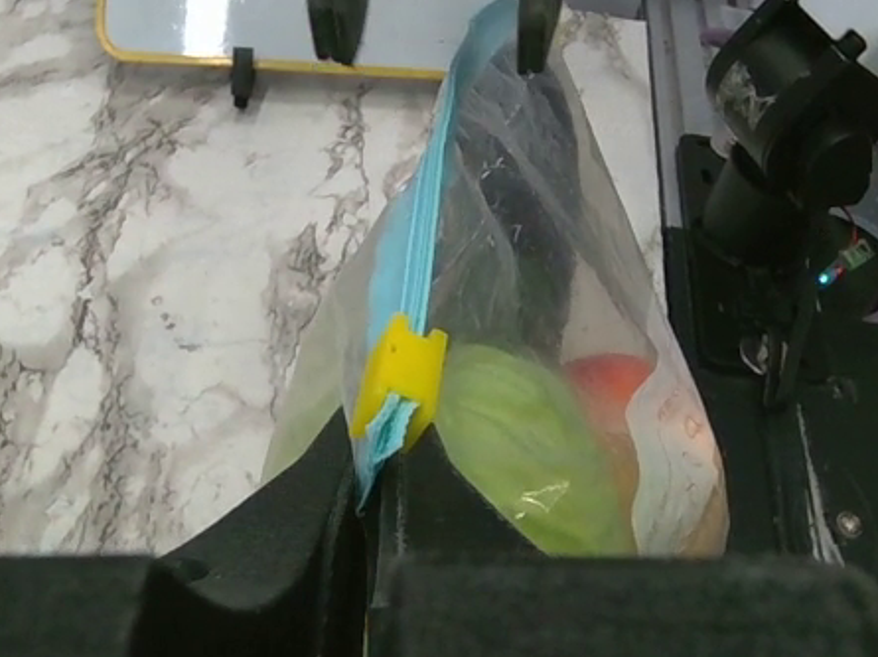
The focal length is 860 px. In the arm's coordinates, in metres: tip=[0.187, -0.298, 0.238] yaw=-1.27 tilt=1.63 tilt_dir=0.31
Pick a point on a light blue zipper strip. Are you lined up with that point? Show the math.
Light blue zipper strip: at (409, 300)
Going straight down, the gripper lands at: (378, 408)
Offset right in the image: about 0.003 m
Offset up in the image: about -0.003 m
Image right, in the arm's axes = (cos(yaw), sin(yaw)) = (cos(-1.27), sin(-1.27)) = (0.296, -0.955)
Image up, in the arm's axes = (-sin(yaw), cos(yaw)) = (0.955, 0.296)
Move = offset right * image right + offset up * image up = 0.003 * (0.296, -0.955) + (-0.003) * (0.955, 0.296) = (-0.002, -0.004) m
Target = tip + move = (0.187, -0.298) + (-0.002, -0.004) = (0.185, -0.302) m
Distance to move = sqrt((-0.002)^2 + (-0.004)^2) = 0.004 m
Lined up (within 0.02 m)? 0.004 < 0.02, so yes
